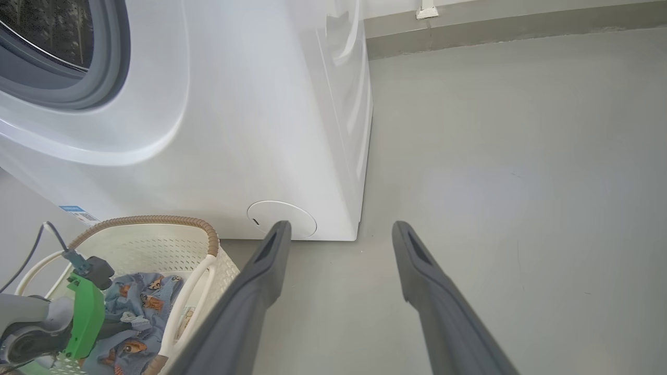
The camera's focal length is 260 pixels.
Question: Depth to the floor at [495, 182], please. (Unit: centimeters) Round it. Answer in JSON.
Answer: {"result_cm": 44}

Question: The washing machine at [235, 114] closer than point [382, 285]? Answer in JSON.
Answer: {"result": true}

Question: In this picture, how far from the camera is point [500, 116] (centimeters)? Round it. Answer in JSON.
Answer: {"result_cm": 55}

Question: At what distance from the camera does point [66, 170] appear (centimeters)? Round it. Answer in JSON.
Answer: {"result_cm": 37}

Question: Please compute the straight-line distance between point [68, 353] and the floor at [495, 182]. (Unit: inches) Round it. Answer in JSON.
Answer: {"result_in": 25}

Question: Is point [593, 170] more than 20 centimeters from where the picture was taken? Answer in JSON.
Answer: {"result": true}

